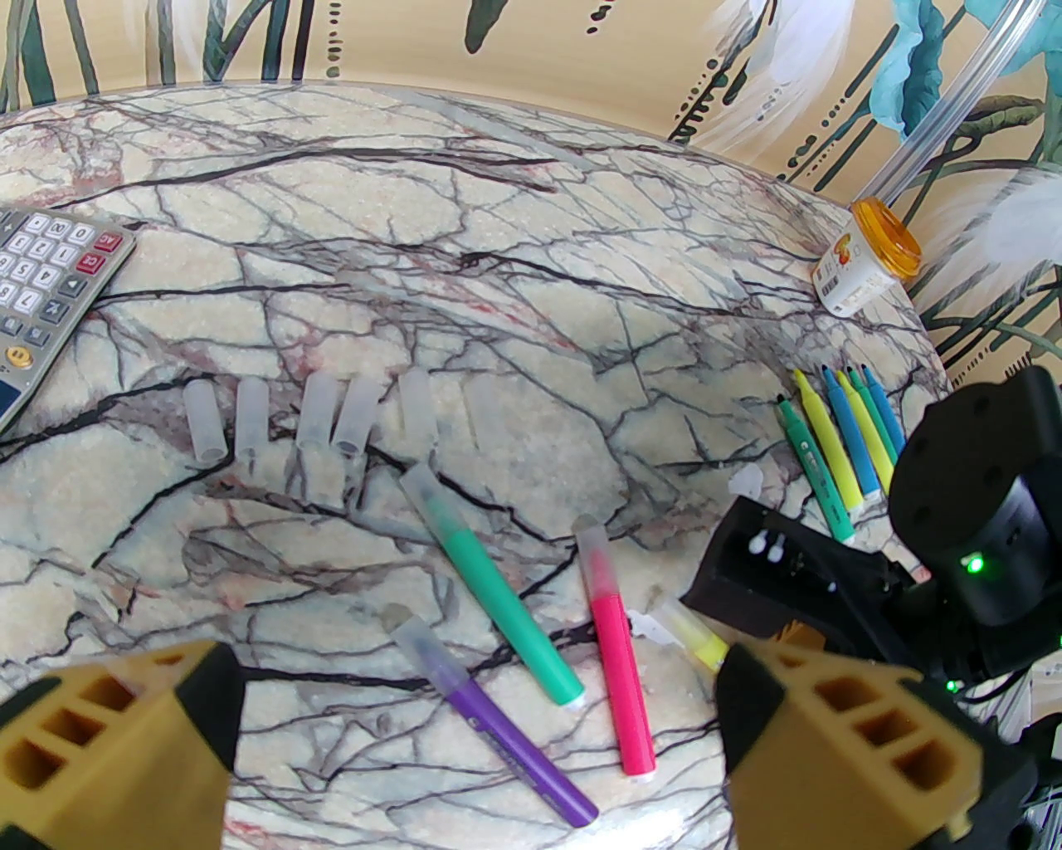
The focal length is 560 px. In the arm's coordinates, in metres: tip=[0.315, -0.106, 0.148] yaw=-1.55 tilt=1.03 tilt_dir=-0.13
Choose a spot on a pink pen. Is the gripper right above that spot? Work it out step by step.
Pink pen: at (591, 538)
Going straight down, the gripper lands at: (371, 685)
Error right in the picture ≈ 0.103 m
Error up in the picture ≈ 0.071 m
Picture right, in the arm's axes = (cos(yaw), sin(yaw)) = (cos(-1.55), sin(-1.55)) = (0.021, -1.000)
Picture up, in the arm's axes = (-sin(yaw), cos(yaw)) = (1.000, 0.021)
Move = error right × picture right + error up × picture up = 0.103 × (0.021, -1.000) + 0.071 × (1.000, 0.021) = (0.073, -0.102) m
New position = tip + move = (0.315, -0.106) + (0.073, -0.102) = (0.388, -0.208) m
Distance to move = √(0.073² + (-0.102)²) = 0.125 m
Lined up (within 0.02 m)? 0.125 ≥ 0.02, so no
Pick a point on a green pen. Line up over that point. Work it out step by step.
Green pen: at (429, 497)
Going straight down, the gripper lands at: (371, 685)
Error right in the picture ≈ 0.022 m
Error up in the picture ≈ 0.084 m
Picture right, in the arm's axes = (cos(yaw), sin(yaw)) = (cos(-1.55), sin(-1.55)) = (0.021, -1.000)
Picture up, in the arm's axes = (-sin(yaw), cos(yaw)) = (1.000, 0.021)
Move = error right × picture right + error up × picture up = 0.022 × (0.021, -1.000) + 0.084 × (1.000, 0.021) = (0.084, -0.020) m
New position = tip + move = (0.315, -0.106) + (0.084, -0.020) = (0.399, -0.126) m
Distance to move = √(0.084² + (-0.020)²) = 0.086 m
Lined up already (within 0.02 m)? 0.086 ≥ 0.02, so no
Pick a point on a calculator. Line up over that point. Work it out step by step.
Calculator: at (56, 258)
Going straight down, the gripper lands at: (371, 685)
Error right in the picture ≈ -0.204 m
Error up in the picture ≈ 0.185 m
Picture right, in the arm's axes = (cos(yaw), sin(yaw)) = (cos(-1.55), sin(-1.55)) = (0.021, -1.000)
Picture up, in the arm's axes = (-sin(yaw), cos(yaw)) = (1.000, 0.021)
Move = error right × picture right + error up × picture up = -0.204 × (0.021, -1.000) + 0.185 × (1.000, 0.021) = (0.181, 0.208) m
New position = tip + move = (0.315, -0.106) + (0.181, 0.208) = (0.496, 0.102) m
Distance to move = √(0.181² + 0.208²) = 0.276 m
Lined up already (within 0.02 m)? 0.276 ≥ 0.02, so no
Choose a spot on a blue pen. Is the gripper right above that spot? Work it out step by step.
Blue pen: at (842, 412)
Going straight down, the gripper lands at: (371, 685)
Error right in the picture ≈ 0.355 m
Error up in the picture ≈ 0.176 m
Picture right, in the arm's axes = (cos(yaw), sin(yaw)) = (cos(-1.55), sin(-1.55)) = (0.021, -1.000)
Picture up, in the arm's axes = (-sin(yaw), cos(yaw)) = (1.000, 0.021)
Move = error right × picture right + error up × picture up = 0.355 × (0.021, -1.000) + 0.176 × (1.000, 0.021) = (0.183, -0.351) m
New position = tip + move = (0.315, -0.106) + (0.183, -0.351) = (0.498, -0.457) m
Distance to move = √(0.183² + (-0.351)²) = 0.396 m
Lined up (within 0.02 m)? 0.396 ≥ 0.02, so no
